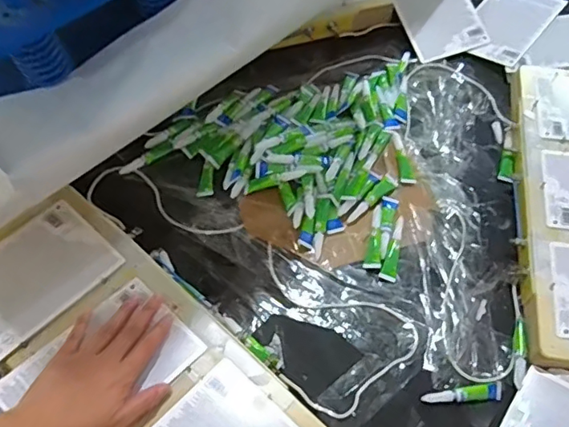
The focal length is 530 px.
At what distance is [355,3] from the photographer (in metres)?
0.80

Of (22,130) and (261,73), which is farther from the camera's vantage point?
(261,73)

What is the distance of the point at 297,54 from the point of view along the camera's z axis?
795 millimetres

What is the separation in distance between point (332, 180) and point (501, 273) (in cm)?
22.8

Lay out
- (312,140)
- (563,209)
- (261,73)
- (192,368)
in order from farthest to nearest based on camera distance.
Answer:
(261,73) → (312,140) → (563,209) → (192,368)

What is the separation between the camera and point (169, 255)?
62.1 cm

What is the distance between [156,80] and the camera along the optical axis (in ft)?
1.84

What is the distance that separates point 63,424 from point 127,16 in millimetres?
404

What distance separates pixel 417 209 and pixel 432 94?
0.20 meters

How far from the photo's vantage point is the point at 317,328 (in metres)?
0.57

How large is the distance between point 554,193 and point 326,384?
1.157 ft

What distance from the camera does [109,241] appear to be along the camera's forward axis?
23.09 inches

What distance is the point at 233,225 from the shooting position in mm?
645

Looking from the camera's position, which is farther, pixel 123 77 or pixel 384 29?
pixel 384 29

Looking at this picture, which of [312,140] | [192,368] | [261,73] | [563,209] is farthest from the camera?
[261,73]

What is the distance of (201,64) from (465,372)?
429mm

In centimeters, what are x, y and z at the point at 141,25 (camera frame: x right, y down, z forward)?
(-14.6, -19.3, 57.2)

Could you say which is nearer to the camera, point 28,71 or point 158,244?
point 28,71

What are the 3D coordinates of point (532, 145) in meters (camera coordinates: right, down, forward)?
(0.315, -0.085, 0.658)

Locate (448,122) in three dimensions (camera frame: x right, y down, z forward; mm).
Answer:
(228, -125, 729)

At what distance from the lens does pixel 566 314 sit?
531 millimetres

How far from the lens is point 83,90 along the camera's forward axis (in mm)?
541

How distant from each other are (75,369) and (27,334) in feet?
0.29
